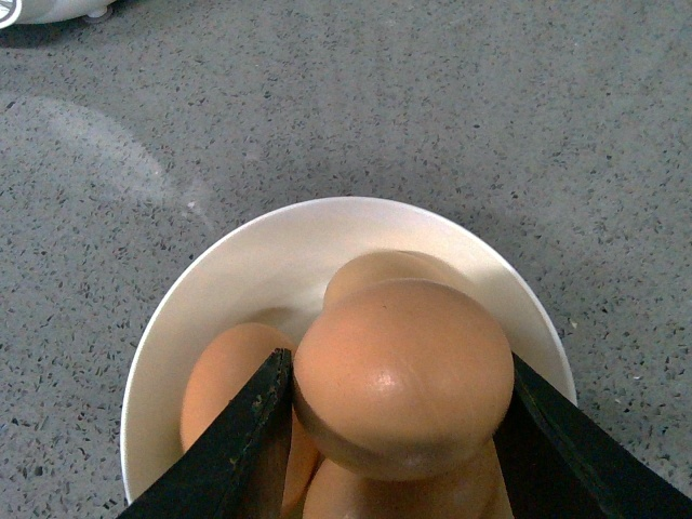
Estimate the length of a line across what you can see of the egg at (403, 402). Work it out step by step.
Real size ≈ 3.7 cm
Edge pixels: (403, 279), (403, 479)
Size in pixels = 479 - 279 = 200 px
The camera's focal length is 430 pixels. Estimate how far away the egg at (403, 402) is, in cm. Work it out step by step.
Depth = focal length × real size / size in pixels = 430 × 3.7 / 200 = 8.0 cm
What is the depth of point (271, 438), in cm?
7.6
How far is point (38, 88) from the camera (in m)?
0.24
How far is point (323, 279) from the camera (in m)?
0.15
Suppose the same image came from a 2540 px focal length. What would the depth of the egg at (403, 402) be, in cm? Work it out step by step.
Depth = focal length × real size / size in pixels = 2540 × 3.7 / 200 = 47.0 cm
